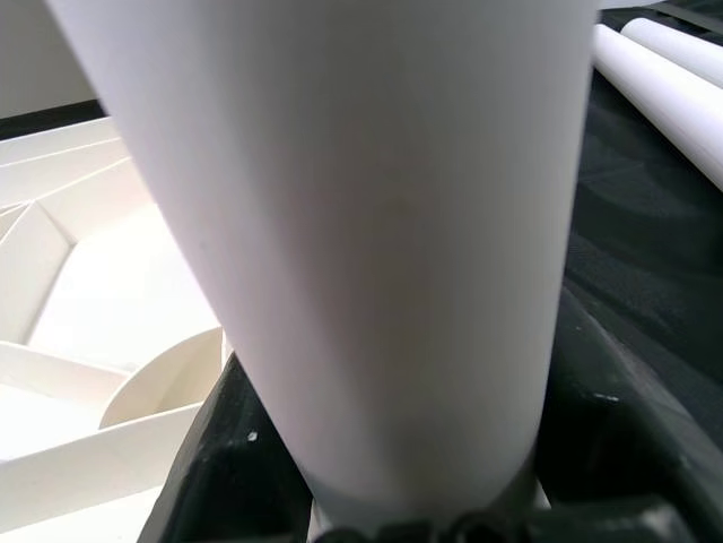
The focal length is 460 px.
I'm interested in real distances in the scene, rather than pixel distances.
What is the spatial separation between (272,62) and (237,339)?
0.034 meters

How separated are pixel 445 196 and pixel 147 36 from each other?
1.19 inches

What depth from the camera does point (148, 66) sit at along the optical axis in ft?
0.134

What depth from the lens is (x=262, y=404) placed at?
0.204 feet

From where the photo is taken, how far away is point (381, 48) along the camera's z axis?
3.7 cm

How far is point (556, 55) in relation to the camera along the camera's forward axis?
0.143ft

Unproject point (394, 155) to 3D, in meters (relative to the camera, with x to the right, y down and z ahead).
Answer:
(0.003, -0.010, 0.042)

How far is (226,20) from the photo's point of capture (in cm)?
3.7

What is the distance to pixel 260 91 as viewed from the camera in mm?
39

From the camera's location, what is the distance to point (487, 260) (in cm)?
5.1

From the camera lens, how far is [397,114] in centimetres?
4.0

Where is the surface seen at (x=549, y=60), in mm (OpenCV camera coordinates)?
(18, -20, 43)

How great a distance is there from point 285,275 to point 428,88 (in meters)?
0.024

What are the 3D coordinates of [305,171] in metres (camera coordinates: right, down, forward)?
(-0.005, -0.009, 0.042)

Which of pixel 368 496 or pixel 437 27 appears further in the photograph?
pixel 368 496

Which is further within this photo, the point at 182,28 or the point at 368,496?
the point at 368,496

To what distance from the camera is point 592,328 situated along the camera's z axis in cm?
6.5

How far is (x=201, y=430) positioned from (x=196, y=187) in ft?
0.112
